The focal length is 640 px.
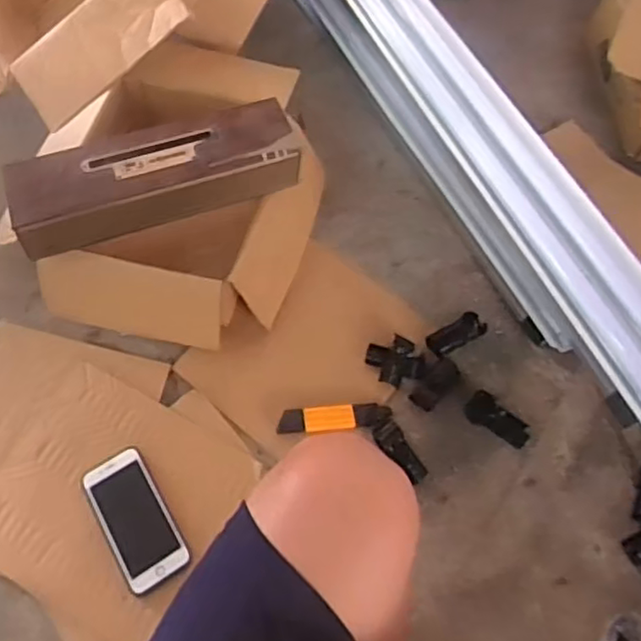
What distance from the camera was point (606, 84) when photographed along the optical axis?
1.206 m

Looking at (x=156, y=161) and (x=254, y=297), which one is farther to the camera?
(x=254, y=297)

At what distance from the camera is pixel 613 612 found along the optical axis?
0.886 metres

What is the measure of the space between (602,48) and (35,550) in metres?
1.256

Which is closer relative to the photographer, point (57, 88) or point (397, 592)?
point (397, 592)

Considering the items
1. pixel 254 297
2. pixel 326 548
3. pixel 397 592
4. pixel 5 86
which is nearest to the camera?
pixel 326 548

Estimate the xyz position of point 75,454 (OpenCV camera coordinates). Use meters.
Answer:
(-0.315, 0.169, 0.827)

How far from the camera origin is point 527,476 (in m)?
0.908

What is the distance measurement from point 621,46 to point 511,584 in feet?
3.051

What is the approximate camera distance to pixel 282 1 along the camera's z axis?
1.219 metres

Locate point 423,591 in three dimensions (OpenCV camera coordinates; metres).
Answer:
(0.117, 0.317, 0.844)

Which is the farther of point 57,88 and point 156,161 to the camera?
point 57,88

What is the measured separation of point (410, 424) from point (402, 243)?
0.989 ft

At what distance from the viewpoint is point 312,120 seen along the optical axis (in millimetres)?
1145

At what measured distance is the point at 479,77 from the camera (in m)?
0.935

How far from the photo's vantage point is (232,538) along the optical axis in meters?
0.461

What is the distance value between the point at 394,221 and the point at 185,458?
0.490 meters

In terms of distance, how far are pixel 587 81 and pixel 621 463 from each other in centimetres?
73.3

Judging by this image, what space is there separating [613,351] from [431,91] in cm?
41.8

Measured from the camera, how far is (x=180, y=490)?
0.832 m

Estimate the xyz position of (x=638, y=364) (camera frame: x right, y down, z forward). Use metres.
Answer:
(0.352, 0.043, 0.780)

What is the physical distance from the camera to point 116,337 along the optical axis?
3.004ft

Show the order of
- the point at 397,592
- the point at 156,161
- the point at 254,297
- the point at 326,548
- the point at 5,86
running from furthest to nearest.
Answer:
the point at 5,86
the point at 254,297
the point at 156,161
the point at 397,592
the point at 326,548
